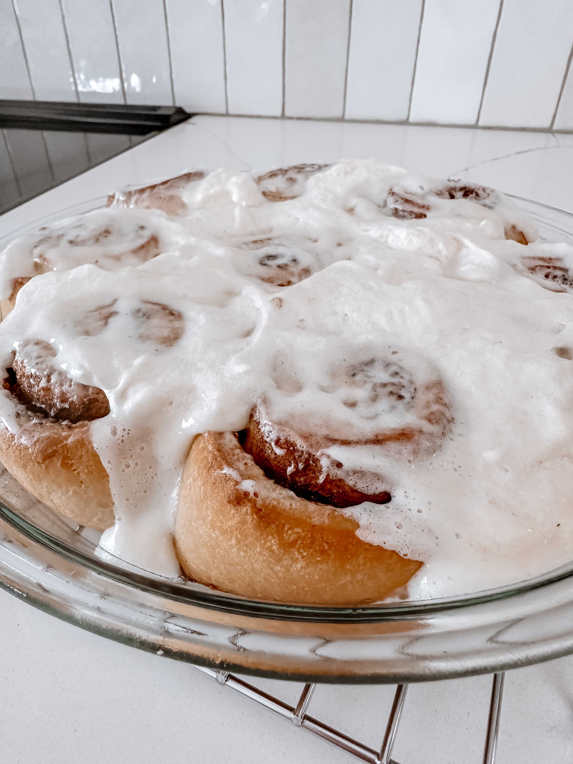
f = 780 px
Depth reading at the cinnamon roll at <305, 492>? Answer in a sentence.
Answer:
It's roughly 21.5 centimetres from the lens.
quick q: the surface at <399, 389> under 37 centimetres from the cam? Answer yes or no.
Answer:
yes
How far from the surface at <18, 526> is the cinnamon roll at <305, 492>? Tell me briefly.
Answer:
Roughly 8.2 centimetres in a straight line.
